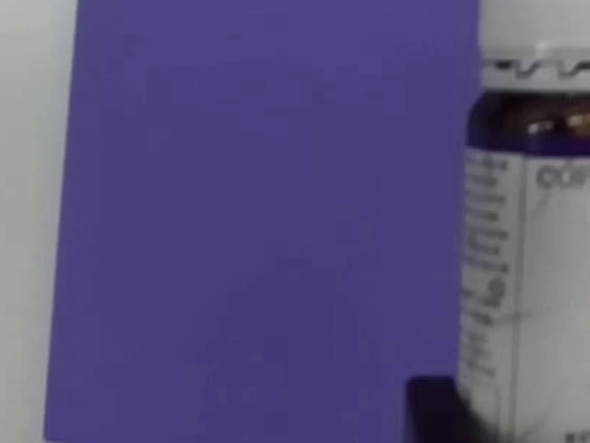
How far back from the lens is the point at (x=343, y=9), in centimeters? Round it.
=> Around 28 cm
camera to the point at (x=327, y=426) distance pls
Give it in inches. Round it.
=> Around 12 in
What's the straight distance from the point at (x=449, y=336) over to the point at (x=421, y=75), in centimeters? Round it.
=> Around 7 cm
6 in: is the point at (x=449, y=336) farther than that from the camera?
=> Yes
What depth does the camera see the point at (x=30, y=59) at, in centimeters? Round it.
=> Around 29 cm
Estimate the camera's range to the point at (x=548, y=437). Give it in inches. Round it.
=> Around 6 in
